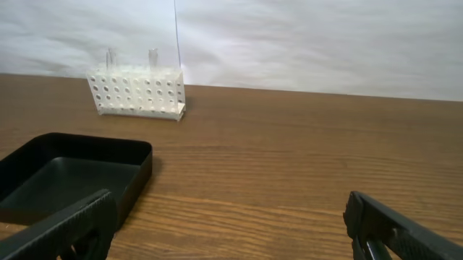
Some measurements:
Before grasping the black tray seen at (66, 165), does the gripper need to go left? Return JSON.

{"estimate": true}

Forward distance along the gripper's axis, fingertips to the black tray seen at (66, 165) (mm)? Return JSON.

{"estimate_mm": 212}

